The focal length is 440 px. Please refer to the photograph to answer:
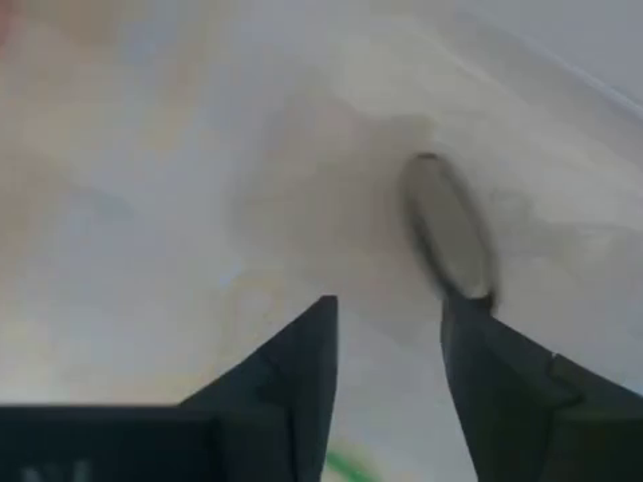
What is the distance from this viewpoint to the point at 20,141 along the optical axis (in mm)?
181

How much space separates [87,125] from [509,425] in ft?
0.585

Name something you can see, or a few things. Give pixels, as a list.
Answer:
- little (453,228)

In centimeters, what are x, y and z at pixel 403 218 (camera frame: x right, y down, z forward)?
(3.1, -0.8, 16.2)

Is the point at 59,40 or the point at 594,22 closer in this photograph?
the point at 594,22

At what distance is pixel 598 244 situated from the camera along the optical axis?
0.153 meters

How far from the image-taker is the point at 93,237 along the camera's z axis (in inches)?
7.34

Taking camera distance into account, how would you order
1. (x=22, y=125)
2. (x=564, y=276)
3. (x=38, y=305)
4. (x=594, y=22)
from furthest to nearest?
(x=38, y=305)
(x=22, y=125)
(x=564, y=276)
(x=594, y=22)

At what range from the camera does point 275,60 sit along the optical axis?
0.515 ft

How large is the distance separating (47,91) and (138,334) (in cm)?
10.5

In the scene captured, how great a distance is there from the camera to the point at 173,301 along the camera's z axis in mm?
188

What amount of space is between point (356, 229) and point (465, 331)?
0.086m

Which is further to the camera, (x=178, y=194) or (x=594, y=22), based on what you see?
(x=178, y=194)

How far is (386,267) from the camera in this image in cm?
16.8

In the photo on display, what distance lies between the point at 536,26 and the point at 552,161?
0.046 metres

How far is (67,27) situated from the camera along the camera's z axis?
16.6cm

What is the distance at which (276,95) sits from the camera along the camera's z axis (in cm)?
16.0

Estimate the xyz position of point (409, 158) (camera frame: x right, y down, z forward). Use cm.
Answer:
(3.2, -3.0, 15.7)
